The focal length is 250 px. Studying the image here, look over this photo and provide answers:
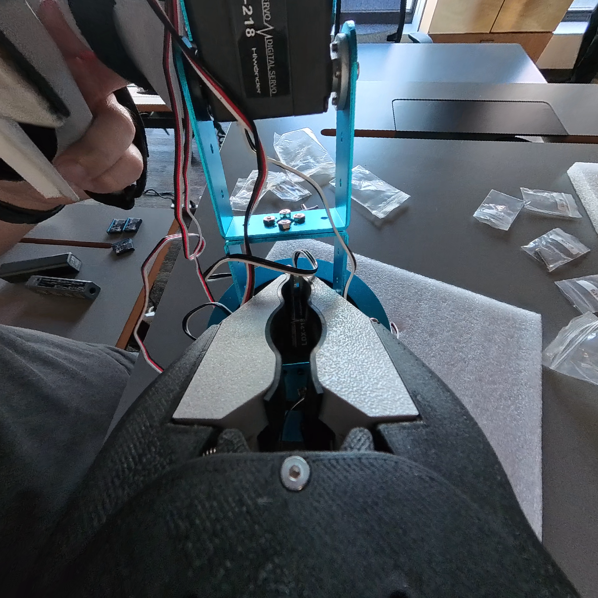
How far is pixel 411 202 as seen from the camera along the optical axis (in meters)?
0.32

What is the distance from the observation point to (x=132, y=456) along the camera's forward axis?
0.186ft

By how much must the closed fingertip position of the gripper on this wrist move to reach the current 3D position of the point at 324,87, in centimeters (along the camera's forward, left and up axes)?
(-6.7, -1.0, 6.0)

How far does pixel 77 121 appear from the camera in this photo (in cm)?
12.6

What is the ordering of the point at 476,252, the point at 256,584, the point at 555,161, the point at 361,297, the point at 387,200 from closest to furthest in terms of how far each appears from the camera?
1. the point at 256,584
2. the point at 361,297
3. the point at 476,252
4. the point at 387,200
5. the point at 555,161

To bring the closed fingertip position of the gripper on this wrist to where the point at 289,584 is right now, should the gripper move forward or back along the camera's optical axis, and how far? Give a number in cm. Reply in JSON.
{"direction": "back", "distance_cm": 11.5}

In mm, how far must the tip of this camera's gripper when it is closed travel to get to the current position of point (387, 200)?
234

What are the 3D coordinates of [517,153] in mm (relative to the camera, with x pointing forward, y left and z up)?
(362, -316, 210)

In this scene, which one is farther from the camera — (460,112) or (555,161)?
(460,112)

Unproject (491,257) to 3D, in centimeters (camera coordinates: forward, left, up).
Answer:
(28.1, -21.5, 4.7)

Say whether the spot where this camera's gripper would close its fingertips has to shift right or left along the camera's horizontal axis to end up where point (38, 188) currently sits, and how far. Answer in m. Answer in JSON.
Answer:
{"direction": "left", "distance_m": 0.092}

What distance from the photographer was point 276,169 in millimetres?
361

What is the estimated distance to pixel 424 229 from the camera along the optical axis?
0.991 ft

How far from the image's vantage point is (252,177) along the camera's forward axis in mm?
348

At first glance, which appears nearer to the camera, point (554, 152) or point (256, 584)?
point (256, 584)

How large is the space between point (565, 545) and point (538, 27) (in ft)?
10.87

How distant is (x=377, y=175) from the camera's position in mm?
350

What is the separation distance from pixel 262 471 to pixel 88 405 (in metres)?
0.26

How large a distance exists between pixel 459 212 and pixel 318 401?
34.1cm

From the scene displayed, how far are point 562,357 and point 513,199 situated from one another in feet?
0.68

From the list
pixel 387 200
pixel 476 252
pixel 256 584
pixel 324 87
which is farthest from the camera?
pixel 387 200

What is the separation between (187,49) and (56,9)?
92mm

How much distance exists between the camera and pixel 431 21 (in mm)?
1964

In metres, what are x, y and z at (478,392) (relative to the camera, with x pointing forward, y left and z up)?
(0.213, -0.153, -0.080)

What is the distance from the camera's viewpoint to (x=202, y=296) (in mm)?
269

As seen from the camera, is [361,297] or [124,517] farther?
[361,297]

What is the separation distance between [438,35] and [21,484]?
3180mm
